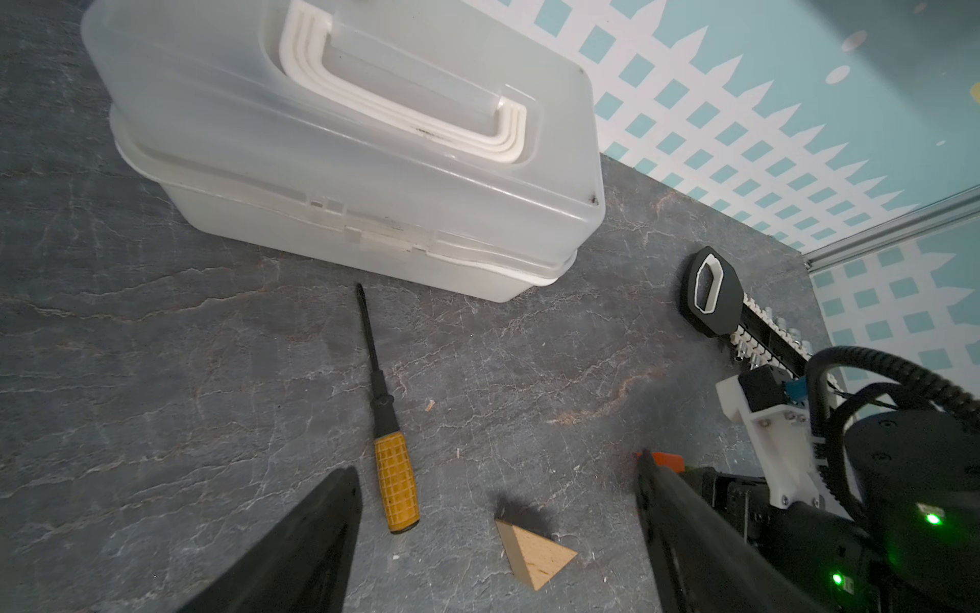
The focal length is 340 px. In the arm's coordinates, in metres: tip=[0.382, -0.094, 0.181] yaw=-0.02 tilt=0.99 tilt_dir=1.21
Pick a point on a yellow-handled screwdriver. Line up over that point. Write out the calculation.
Yellow-handled screwdriver: pixel (396, 477)
Spot straight below the gripper: (389, 479)
Gap right in the picture ≈ 0.004 m
Gap up in the picture ≈ 0.001 m
Picture right, in the arm's axes = (cos(yaw), sin(yaw)) = (cos(-0.02), sin(-0.02)) = (1.000, -0.020)
Picture up, in the arm's axes = (-sin(yaw), cos(yaw)) = (0.020, 1.000)
Move = gap right × picture right + gap up × picture up = 0.004 × (1.000, -0.020) + 0.001 × (0.020, 1.000) = (0.004, 0.001) m
Goal = tip + move = (0.382, -0.094) + (0.004, 0.001) = (0.386, -0.093) m
Distance to move = √(0.004² + 0.001²) = 0.004 m
Lined up already (within 0.02 m)? 0.004 < 0.02, so yes
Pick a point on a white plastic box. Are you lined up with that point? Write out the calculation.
White plastic box: pixel (369, 135)
Spot straight below the gripper: (389, 479)
Gap right in the picture ≈ -0.048 m
Gap up in the picture ≈ 0.140 m
Picture right, in the arm's axes = (cos(yaw), sin(yaw)) = (cos(-0.02), sin(-0.02)) = (1.000, -0.020)
Picture up, in the arm's axes = (-sin(yaw), cos(yaw)) = (0.020, 1.000)
Move = gap right × picture right + gap up × picture up = -0.048 × (1.000, -0.020) + 0.140 × (0.020, 1.000) = (-0.045, 0.141) m
Goal = tip + move = (0.382, -0.094) + (-0.045, 0.141) = (0.337, 0.047) m
Distance to move = √((-0.045)² + 0.141²) = 0.148 m
Lined up (within 0.02 m)? 0.148 ≥ 0.02, so no
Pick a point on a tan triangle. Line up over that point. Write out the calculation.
Tan triangle: pixel (536, 556)
Spot straight below the gripper: (389, 479)
Gap right in the picture ≈ 0.102 m
Gap up in the picture ≈ -0.045 m
Picture right, in the arm's axes = (cos(yaw), sin(yaw)) = (cos(-0.02), sin(-0.02)) = (1.000, -0.020)
Picture up, in the arm's axes = (-sin(yaw), cos(yaw)) = (0.020, 1.000)
Move = gap right × picture right + gap up × picture up = 0.102 × (1.000, -0.020) + (-0.045) × (0.020, 1.000) = (0.101, -0.047) m
Goal = tip + move = (0.382, -0.094) + (0.101, -0.047) = (0.483, -0.141) m
Distance to move = √(0.101² + (-0.047)²) = 0.111 m
Lined up already (within 0.02 m)? 0.111 ≥ 0.02, so no
